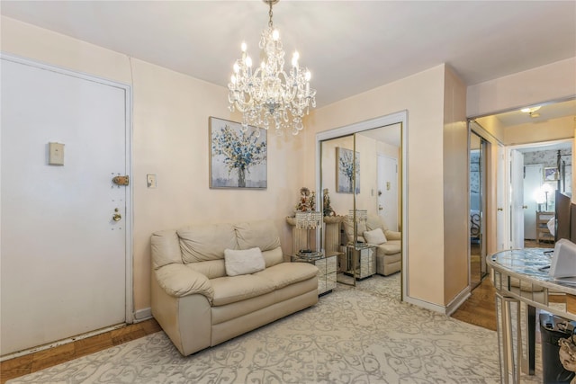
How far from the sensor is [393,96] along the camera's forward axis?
309 cm

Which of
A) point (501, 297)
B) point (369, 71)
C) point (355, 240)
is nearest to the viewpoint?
point (501, 297)

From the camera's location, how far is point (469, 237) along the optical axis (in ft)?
10.6

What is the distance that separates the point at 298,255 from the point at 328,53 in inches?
92.5

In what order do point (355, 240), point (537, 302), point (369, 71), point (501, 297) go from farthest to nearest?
point (355, 240) > point (369, 71) > point (501, 297) > point (537, 302)

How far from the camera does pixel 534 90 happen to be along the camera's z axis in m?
2.73

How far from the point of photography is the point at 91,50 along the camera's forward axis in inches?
92.3

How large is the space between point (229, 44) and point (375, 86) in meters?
1.88

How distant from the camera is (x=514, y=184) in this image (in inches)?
190

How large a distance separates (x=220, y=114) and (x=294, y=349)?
2666 mm

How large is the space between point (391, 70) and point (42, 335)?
13.5 ft

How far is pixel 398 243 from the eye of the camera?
314 centimetres

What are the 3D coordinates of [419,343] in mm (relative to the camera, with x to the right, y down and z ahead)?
(1109, 1272, 2131)

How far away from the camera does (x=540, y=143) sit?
4363mm

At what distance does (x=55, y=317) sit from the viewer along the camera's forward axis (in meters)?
2.14

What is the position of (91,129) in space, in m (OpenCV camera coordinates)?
(-1.81, -0.58, 2.34)

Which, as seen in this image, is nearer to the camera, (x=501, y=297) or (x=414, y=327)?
(x=501, y=297)

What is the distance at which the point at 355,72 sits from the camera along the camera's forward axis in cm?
286

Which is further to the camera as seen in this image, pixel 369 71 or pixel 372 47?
pixel 369 71

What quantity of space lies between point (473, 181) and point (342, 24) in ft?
9.47

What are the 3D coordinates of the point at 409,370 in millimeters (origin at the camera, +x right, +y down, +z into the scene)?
(859, 1271, 1798)

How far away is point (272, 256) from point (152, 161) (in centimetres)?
171
